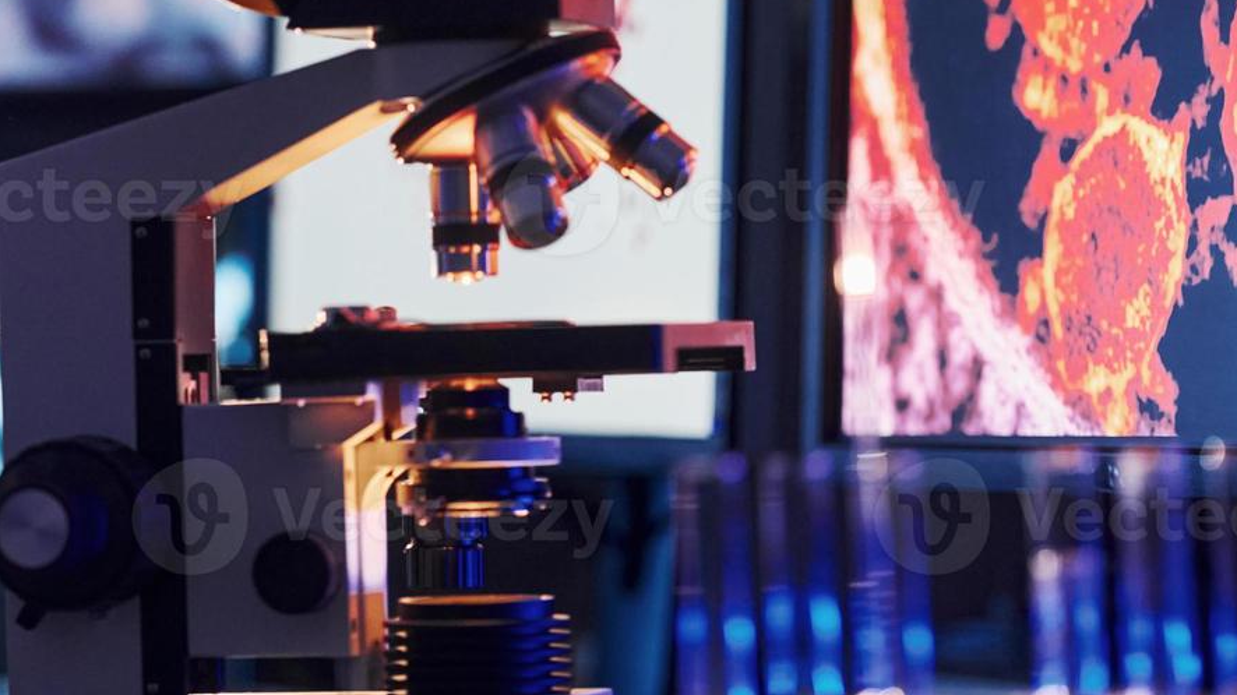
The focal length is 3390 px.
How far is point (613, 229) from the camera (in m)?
1.210
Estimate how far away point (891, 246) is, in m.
1.123
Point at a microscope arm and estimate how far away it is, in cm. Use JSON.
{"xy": [168, 226], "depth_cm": 94.3}
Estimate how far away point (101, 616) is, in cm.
92.6
